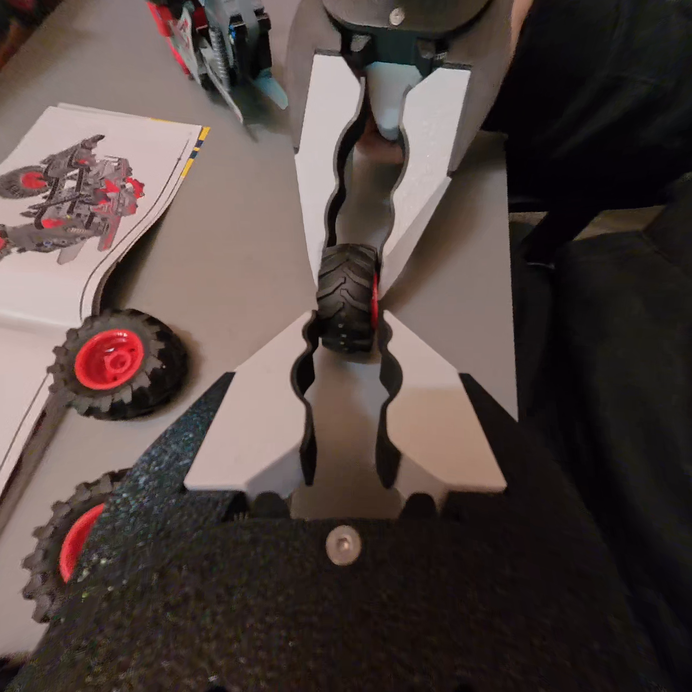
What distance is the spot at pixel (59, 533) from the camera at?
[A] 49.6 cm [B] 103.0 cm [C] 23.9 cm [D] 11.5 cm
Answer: D
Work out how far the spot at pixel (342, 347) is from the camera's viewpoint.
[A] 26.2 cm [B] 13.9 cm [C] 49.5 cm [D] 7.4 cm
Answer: B
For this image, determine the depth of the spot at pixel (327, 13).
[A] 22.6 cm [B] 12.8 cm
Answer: B
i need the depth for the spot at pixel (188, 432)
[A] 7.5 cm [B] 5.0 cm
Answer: A
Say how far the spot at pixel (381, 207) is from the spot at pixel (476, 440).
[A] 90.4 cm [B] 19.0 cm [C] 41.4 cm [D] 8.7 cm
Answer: B
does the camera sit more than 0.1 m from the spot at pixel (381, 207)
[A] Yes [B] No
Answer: A
